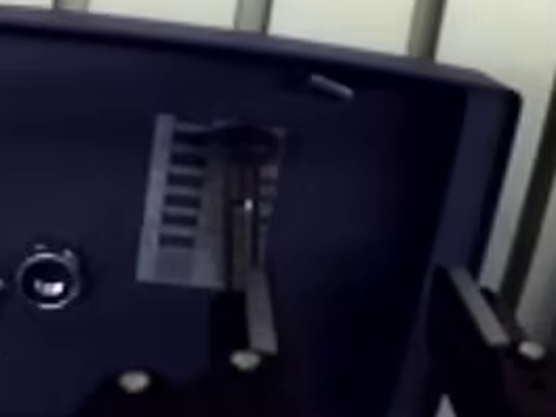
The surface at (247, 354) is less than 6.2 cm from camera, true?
No.
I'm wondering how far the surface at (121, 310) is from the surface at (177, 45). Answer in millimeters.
Around 80 mm, point to point.
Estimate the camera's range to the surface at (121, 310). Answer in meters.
About 0.234 m.
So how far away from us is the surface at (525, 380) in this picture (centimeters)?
That's 13.1 cm.
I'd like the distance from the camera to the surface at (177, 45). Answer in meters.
Approximately 0.210 m.
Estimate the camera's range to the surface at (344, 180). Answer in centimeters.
The camera is 23.1 cm from the surface at (344, 180).
